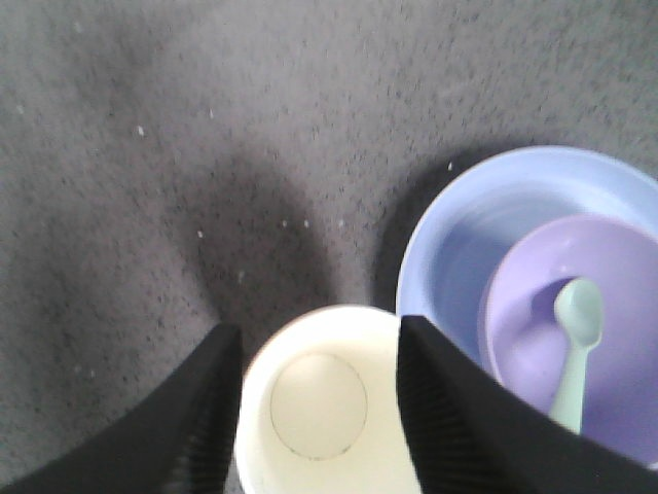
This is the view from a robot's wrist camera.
how far forward along the tool axis is the lavender bowl located at <601, 249> relative to the finger tips
Report lengths in cm. 18 centimetres
Which way to the lavender bowl located at <601, 249> from the tool tip, left or right? Right
